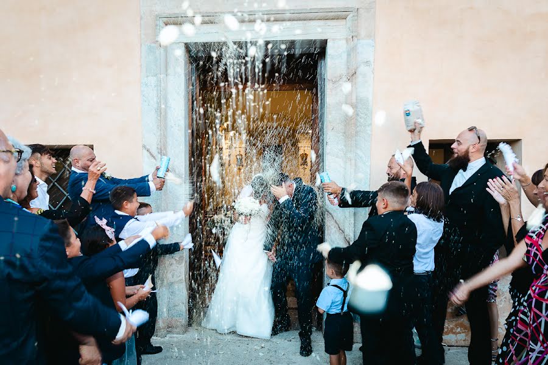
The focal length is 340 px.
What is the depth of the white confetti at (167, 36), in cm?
422.7
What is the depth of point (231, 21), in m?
4.160
